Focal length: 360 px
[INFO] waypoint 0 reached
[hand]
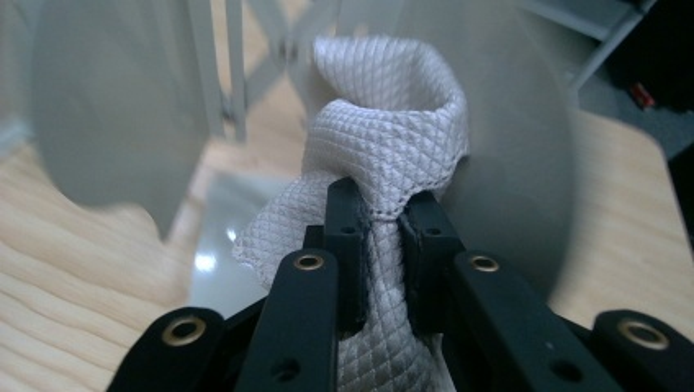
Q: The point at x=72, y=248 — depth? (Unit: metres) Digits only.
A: 0.200
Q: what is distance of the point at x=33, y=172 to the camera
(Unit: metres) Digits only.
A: 0.221
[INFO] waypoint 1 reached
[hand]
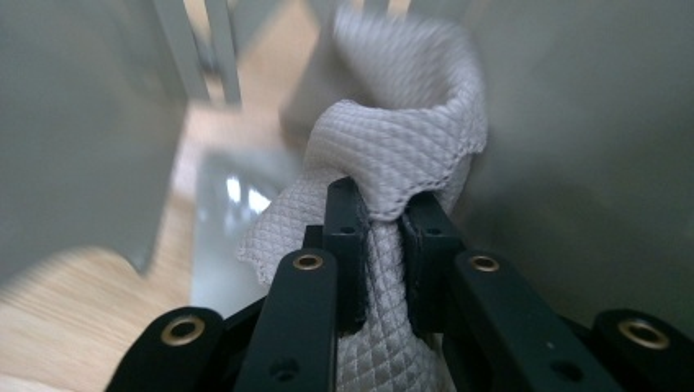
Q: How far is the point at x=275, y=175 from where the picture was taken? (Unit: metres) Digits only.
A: 0.176
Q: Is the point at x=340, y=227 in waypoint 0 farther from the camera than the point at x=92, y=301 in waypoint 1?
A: No
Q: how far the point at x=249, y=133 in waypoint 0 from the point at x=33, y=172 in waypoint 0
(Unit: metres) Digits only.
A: 0.136
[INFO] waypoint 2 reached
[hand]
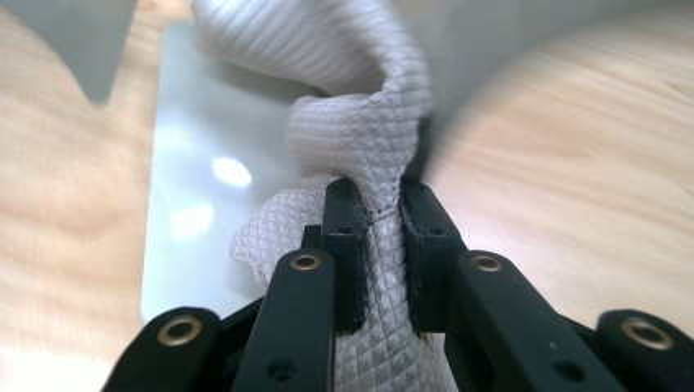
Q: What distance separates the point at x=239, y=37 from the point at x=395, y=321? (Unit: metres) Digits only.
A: 0.104
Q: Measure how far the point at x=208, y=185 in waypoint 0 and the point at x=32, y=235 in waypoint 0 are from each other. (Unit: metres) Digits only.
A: 0.099
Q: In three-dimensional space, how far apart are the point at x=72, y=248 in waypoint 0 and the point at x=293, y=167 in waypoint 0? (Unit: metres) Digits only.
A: 0.142
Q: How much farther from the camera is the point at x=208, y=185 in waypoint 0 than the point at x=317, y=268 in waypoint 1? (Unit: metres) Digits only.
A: 0.170
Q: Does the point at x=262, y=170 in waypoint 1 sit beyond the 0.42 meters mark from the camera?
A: No
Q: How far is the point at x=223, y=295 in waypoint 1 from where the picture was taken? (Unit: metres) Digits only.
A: 0.147
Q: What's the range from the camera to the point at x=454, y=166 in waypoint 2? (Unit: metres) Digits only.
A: 0.149
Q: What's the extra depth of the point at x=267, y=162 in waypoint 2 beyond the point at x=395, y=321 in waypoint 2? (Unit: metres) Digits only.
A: 0.058
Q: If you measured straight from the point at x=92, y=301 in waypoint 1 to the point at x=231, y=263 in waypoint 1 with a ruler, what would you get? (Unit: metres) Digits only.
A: 0.054
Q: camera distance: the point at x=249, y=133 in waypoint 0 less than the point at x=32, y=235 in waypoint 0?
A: No
